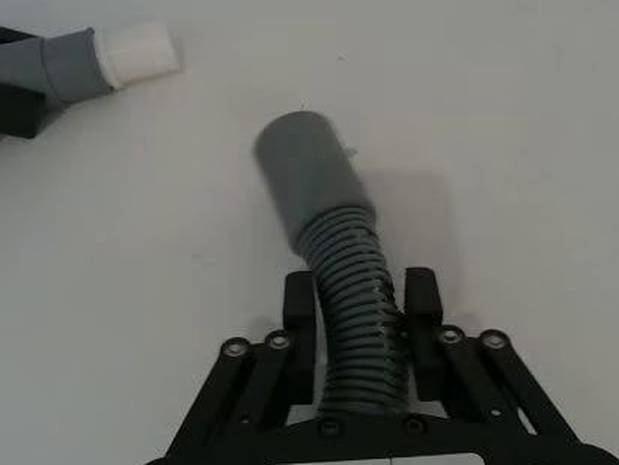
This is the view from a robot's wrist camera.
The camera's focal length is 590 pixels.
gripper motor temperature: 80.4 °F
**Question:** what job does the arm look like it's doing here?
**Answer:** Handling a flexible hose, maybe to connect it

**Question:** Depth to the point at (550, 446), please.
**Answer:** 11 centimeters.

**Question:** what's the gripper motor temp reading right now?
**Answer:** The gripper motor is reading 80.4 °F.

**Question:** What depth does the camera see the point at (64, 65) at?
**Answer:** 21 centimeters.

**Question:** What depth does the camera see the socket pipe at (357, 321) at?
**Answer:** 16 centimeters.

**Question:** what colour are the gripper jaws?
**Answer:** Black

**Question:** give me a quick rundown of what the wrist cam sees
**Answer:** A black two-jaw gripper at the bottom has a ribbed grey-green hose with a smooth grey end between its jaws. At the upper left, a grey tube with a white tip sits partly in view next to some black parts. The background is a plain, pale surface.

